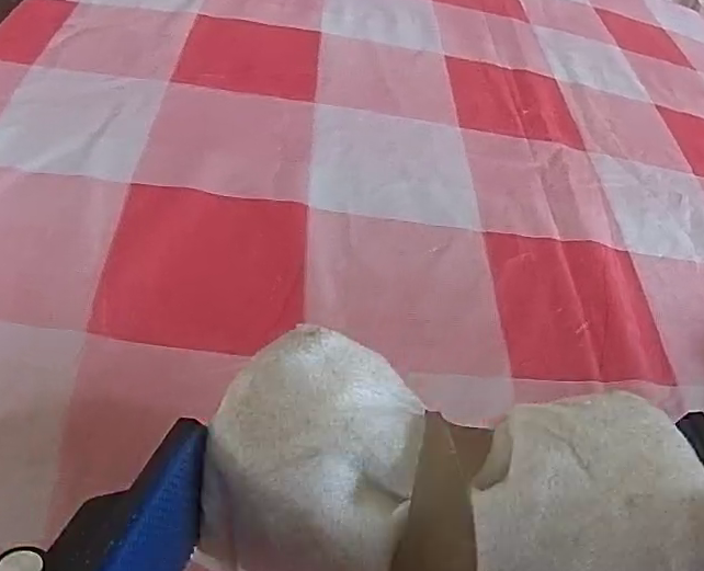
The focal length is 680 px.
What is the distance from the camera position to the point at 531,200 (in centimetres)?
23.0

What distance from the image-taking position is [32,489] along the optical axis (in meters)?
0.132

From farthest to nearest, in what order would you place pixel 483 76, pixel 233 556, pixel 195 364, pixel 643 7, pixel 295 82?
1. pixel 643 7
2. pixel 483 76
3. pixel 295 82
4. pixel 195 364
5. pixel 233 556

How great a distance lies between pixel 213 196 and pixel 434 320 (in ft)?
0.250

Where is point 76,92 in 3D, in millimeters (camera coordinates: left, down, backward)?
(101, -67, -221)

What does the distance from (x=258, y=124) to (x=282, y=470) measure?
15.3cm

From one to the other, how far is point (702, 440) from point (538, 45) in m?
0.271

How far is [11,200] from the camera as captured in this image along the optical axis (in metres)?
0.183

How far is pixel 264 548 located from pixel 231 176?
13.2cm

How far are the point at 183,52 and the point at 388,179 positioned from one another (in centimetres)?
10.2

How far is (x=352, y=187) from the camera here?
21.5cm

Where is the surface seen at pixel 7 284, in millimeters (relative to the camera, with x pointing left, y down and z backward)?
(93, 1, -164)

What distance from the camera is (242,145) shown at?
8.65 inches

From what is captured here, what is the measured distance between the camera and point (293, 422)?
0.106 metres

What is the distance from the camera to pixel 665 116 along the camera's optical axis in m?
0.299

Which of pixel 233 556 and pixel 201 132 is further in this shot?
pixel 201 132

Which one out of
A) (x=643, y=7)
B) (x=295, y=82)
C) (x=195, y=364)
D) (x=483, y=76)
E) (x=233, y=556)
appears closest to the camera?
(x=233, y=556)

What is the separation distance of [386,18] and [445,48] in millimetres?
34

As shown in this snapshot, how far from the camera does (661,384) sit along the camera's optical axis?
185 mm

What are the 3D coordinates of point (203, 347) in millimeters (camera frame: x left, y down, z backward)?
(37, 16, -166)

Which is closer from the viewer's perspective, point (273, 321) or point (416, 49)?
point (273, 321)

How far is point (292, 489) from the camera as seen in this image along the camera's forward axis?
10.0cm

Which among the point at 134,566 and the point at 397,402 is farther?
the point at 397,402
